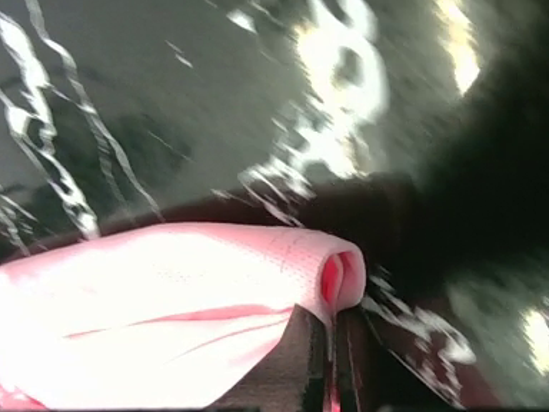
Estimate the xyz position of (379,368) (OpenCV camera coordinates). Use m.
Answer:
(0.018, 0.027, 0.091)

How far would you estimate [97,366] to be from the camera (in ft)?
0.827

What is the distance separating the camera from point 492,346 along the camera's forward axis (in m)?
0.124

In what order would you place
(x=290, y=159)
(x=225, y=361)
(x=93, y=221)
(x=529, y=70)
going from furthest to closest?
1. (x=93, y=221)
2. (x=225, y=361)
3. (x=290, y=159)
4. (x=529, y=70)

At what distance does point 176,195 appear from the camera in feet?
0.543

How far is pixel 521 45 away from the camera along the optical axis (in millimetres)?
81

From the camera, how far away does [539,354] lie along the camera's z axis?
116mm

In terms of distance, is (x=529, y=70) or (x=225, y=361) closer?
(x=529, y=70)

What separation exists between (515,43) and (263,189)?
72 millimetres

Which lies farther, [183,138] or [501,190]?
[183,138]

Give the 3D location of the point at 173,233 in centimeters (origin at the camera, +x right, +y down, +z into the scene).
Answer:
(-2.9, 0.8, 16.8)

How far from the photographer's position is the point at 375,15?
93 millimetres

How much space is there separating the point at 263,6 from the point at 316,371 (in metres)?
0.066

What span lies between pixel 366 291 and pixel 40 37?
10.8 centimetres

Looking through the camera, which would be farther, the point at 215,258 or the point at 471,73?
the point at 215,258

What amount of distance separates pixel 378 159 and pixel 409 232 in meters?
0.018

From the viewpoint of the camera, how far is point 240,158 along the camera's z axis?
0.451ft

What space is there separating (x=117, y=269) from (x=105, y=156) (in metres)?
0.045

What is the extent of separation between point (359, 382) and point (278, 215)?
0.064 meters

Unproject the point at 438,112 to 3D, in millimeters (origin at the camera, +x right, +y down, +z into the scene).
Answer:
(29, -16, 96)

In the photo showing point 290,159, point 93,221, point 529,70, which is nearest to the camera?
point 529,70

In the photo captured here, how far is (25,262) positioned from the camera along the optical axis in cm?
27.0

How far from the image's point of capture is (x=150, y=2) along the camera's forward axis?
0.124 m
